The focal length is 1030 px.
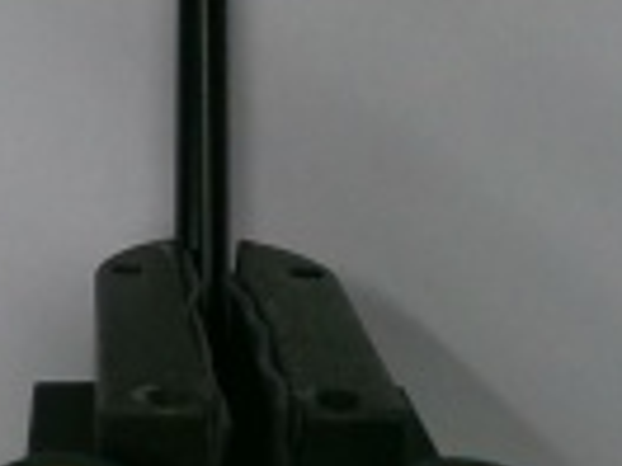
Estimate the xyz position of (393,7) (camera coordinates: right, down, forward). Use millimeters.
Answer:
(9, -26, 121)

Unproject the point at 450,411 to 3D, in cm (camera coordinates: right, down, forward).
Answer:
(1.4, 1.9, 11.1)

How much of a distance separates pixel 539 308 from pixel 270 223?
0.098 ft

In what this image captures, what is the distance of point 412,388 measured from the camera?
0.111 metres

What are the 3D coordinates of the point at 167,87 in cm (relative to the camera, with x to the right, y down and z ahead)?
(-1.6, -1.7, 11.6)

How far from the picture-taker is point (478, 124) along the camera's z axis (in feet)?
0.389

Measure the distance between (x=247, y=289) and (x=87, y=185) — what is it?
0.103 ft

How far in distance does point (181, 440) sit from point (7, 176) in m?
0.051

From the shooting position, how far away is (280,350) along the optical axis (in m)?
0.080

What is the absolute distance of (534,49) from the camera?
0.121 metres

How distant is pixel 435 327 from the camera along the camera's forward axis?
11.3 cm

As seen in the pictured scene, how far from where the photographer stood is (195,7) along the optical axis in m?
0.118

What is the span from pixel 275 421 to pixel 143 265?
3.0 cm

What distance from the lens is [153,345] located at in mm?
79

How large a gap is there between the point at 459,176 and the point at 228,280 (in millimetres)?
34

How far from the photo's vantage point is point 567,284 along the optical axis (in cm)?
11.5

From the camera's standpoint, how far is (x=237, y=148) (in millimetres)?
113

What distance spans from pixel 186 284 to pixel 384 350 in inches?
1.21
